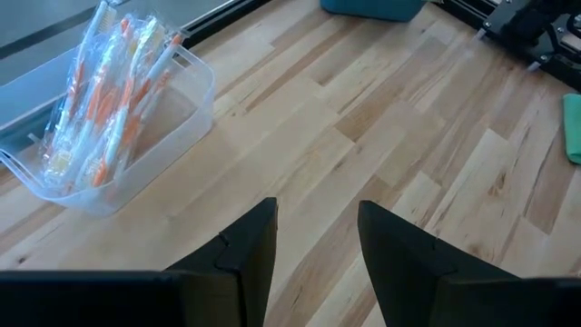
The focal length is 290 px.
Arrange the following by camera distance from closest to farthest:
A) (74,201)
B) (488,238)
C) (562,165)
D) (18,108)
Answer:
(74,201)
(18,108)
(488,238)
(562,165)

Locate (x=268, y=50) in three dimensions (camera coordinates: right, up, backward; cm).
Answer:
(-3.8, 17.9, -45.4)

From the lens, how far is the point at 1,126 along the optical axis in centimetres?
28.2

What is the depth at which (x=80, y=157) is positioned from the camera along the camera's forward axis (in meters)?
0.268

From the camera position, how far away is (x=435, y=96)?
1.511 feet

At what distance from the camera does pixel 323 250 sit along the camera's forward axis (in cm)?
33.0

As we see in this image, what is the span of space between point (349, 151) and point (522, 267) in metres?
0.252

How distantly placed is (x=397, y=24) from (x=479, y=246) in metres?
0.396

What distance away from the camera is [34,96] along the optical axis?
294 mm

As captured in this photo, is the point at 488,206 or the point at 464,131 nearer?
the point at 488,206

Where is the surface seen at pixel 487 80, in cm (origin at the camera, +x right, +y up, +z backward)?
(33.1, 14.5, -49.4)

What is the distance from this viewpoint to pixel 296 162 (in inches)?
14.76

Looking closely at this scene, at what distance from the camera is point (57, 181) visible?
0.829 feet

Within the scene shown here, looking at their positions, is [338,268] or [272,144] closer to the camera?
[338,268]

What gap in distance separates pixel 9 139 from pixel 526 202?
0.613m

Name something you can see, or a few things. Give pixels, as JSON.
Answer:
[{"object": "clear bin", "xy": [110, 119]}]

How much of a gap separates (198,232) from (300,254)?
0.114m

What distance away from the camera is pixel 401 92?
45.5 cm
